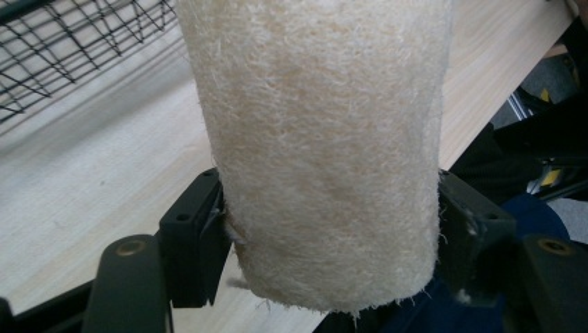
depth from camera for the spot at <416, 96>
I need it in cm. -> 5.8
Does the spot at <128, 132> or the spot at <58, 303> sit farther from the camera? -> spot at <128, 132>
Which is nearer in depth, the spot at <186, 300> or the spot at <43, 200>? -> spot at <186, 300>
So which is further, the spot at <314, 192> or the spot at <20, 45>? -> spot at <20, 45>
